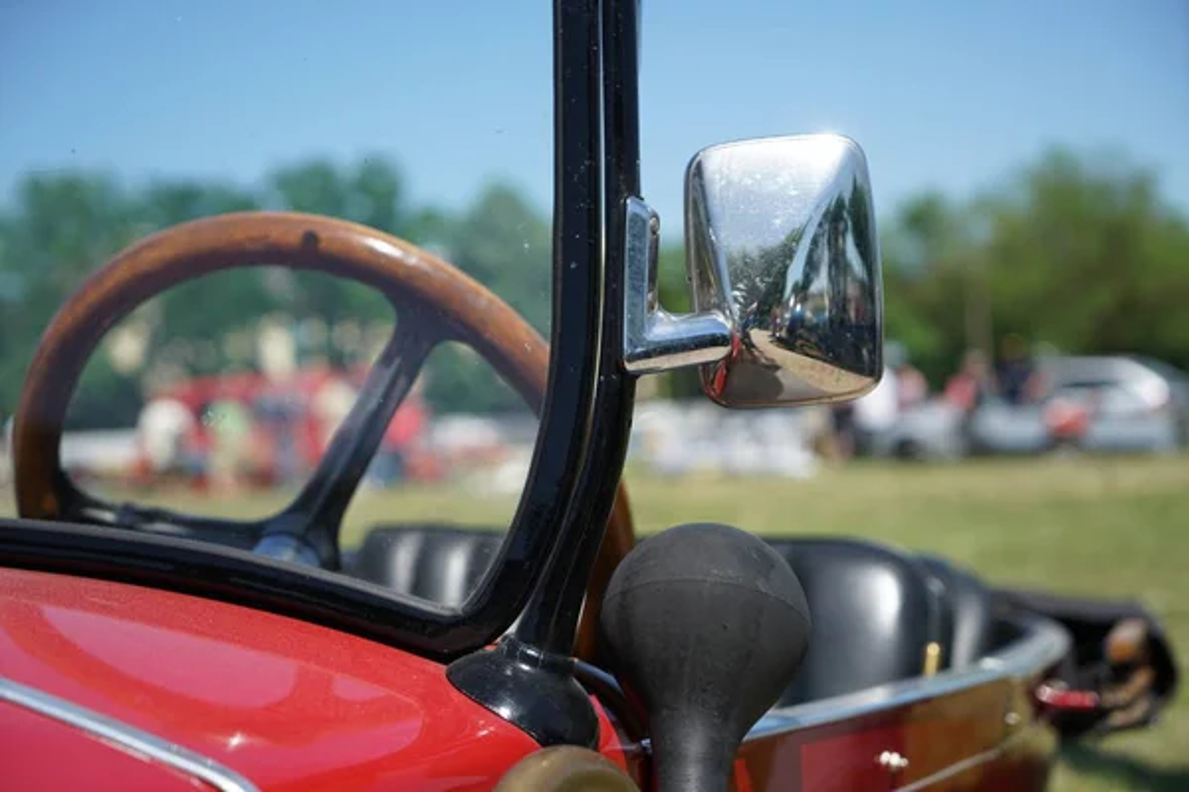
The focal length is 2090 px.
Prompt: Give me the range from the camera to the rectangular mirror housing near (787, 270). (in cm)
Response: 132.3 cm

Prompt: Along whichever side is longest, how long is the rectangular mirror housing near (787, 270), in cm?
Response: 16.8 cm

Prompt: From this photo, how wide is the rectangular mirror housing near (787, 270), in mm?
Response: 119 mm

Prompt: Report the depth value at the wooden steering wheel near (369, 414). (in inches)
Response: 63.3 in

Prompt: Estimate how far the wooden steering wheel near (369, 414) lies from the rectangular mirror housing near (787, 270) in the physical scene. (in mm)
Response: 421 mm

